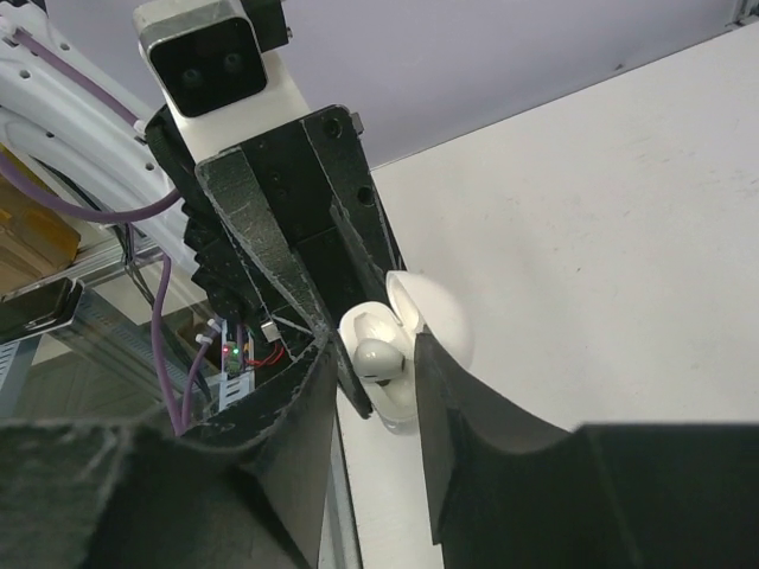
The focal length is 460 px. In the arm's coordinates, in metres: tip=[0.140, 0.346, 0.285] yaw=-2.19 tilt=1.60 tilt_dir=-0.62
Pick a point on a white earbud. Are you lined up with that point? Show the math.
White earbud: at (377, 360)
Going straight down, the gripper lands at: (379, 346)
Offset right in the picture ≈ -0.001 m
Offset up in the picture ≈ -0.006 m
Picture right, in the arm's axes = (cos(yaw), sin(yaw)) = (cos(-2.19), sin(-2.19)) = (-0.580, -0.814)
Picture up, in the arm's axes = (-sin(yaw), cos(yaw)) = (0.814, -0.580)
Move = offset right * picture right + offset up * picture up = -0.001 * (-0.580, -0.814) + (-0.006) * (0.814, -0.580) = (-0.004, 0.004) m
Goal = tip + move = (0.140, 0.346) + (-0.004, 0.004) = (0.136, 0.350) m
Distance to move = sqrt((-0.004)^2 + 0.004^2) = 0.006 m
Lined up (within 0.02 m)? 0.006 < 0.02, so yes
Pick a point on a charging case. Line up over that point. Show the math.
Charging case: at (420, 302)
Going straight down, the gripper lands at: (379, 346)
Offset right in the picture ≈ 0.015 m
Offset up in the picture ≈ 0.012 m
Picture right, in the arm's axes = (cos(yaw), sin(yaw)) = (cos(-2.19), sin(-2.19)) = (-0.580, -0.814)
Picture up, in the arm's axes = (-sin(yaw), cos(yaw)) = (0.814, -0.580)
Move = offset right * picture right + offset up * picture up = 0.015 * (-0.580, -0.814) + 0.012 * (0.814, -0.580) = (0.001, -0.019) m
Goal = tip + move = (0.140, 0.346) + (0.001, -0.019) = (0.141, 0.327) m
Distance to move = sqrt(0.001^2 + (-0.019)^2) = 0.019 m
Already lined up (within 0.02 m)? 0.019 < 0.02, so yes
